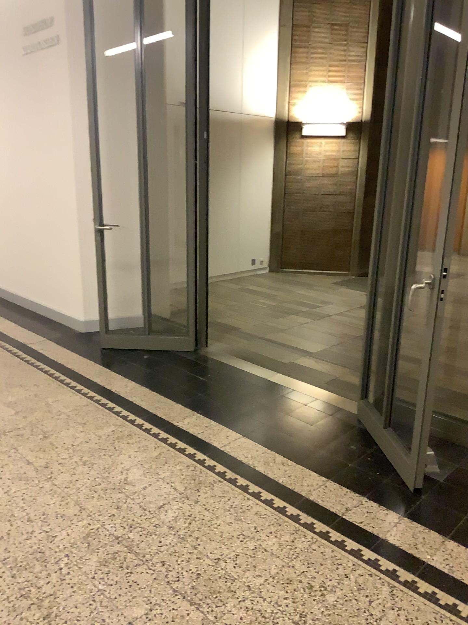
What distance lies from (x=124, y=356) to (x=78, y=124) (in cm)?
205

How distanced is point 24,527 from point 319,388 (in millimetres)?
2155

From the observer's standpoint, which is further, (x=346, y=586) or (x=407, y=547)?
(x=407, y=547)

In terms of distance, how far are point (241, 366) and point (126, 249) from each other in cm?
169

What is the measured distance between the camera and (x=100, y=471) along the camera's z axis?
265cm

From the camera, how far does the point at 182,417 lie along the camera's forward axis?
3240 millimetres

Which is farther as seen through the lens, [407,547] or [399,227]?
[399,227]

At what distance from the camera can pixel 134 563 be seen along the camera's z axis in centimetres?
204

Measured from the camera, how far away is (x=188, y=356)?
425 centimetres

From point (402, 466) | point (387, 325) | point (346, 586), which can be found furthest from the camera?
point (387, 325)

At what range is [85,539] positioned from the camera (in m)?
2.16

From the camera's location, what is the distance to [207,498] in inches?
97.0

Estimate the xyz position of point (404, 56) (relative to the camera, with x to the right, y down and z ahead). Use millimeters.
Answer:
(906, -1315, 2744)

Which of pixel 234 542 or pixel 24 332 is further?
pixel 24 332

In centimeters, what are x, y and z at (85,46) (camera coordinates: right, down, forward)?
(-123, -216, 434)

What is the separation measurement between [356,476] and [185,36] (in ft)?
10.9

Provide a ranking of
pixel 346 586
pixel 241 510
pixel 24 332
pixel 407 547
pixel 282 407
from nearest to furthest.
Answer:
pixel 346 586 < pixel 407 547 < pixel 241 510 < pixel 282 407 < pixel 24 332

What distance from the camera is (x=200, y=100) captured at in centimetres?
402

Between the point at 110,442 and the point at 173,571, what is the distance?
1072 millimetres

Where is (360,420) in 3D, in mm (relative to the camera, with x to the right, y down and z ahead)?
(770, 688, 3133)

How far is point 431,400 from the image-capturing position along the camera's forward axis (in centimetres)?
252

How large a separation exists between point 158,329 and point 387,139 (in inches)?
106

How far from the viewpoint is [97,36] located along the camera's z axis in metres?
4.36
